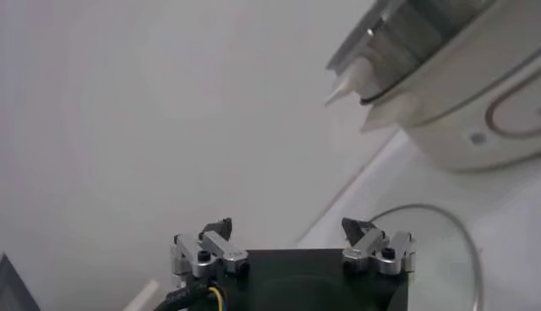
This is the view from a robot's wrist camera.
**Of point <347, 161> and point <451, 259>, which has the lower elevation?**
point <451, 259>

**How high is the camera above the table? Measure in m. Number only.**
0.211

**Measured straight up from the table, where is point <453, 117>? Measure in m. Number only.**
0.084

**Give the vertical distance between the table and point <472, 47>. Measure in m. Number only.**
0.132

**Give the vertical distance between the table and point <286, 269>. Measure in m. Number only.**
0.165

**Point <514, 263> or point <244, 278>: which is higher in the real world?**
point <244, 278>

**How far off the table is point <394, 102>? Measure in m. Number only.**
0.136

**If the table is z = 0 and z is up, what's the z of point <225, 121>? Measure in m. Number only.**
0.327

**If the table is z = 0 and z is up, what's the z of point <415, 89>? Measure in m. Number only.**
0.133

